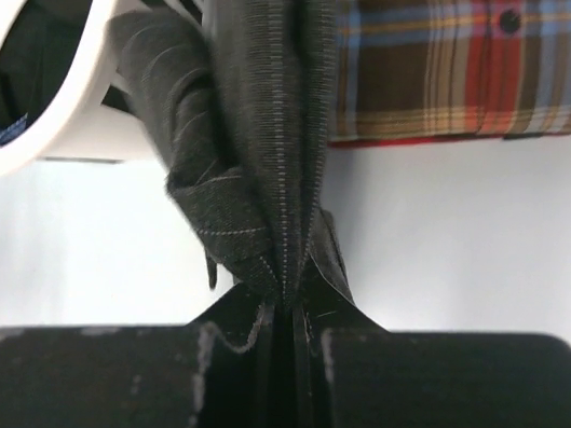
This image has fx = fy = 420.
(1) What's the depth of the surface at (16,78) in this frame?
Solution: 33 centimeters from the camera.
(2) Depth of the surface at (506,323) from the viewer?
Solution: I'd say 32 centimeters.
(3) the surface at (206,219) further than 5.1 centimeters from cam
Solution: Yes.
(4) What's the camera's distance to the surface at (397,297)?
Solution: It's 34 centimeters away.
